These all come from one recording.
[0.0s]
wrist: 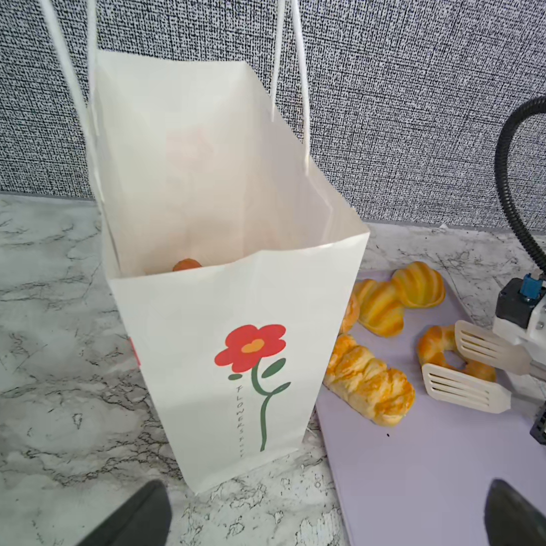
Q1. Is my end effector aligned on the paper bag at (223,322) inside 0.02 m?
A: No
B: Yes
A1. A: No

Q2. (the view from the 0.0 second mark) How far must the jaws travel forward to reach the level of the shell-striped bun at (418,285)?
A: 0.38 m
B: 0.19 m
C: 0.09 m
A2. A: 0.38 m

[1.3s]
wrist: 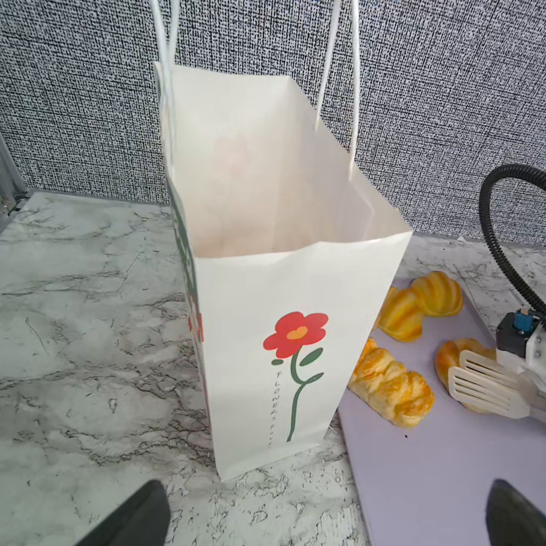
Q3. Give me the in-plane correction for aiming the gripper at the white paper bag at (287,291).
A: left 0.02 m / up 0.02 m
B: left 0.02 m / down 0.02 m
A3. A: left 0.02 m / up 0.02 m

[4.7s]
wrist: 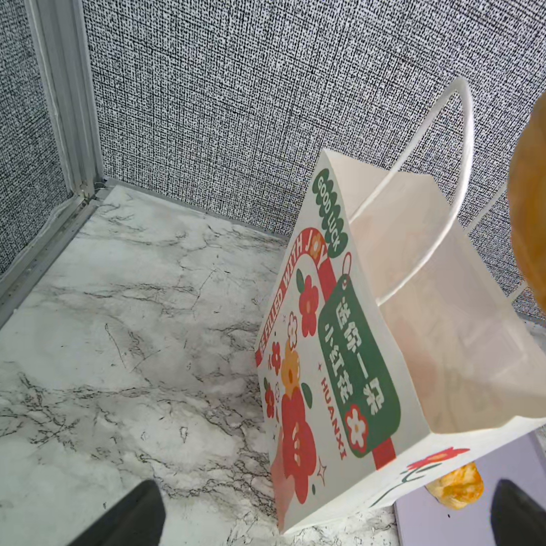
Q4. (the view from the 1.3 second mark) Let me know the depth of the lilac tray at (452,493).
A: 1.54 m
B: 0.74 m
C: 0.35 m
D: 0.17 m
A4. C: 0.35 m

